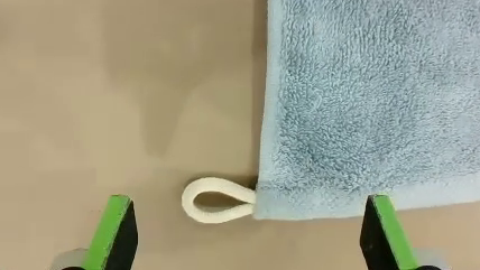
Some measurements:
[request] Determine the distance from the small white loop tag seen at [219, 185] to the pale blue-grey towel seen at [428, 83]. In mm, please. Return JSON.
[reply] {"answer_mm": 99}
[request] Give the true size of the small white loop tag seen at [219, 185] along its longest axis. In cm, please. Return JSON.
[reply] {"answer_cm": 3.2}
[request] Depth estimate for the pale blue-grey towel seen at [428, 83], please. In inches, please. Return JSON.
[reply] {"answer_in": 6.2}
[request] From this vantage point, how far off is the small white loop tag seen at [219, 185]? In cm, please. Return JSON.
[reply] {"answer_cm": 17.1}
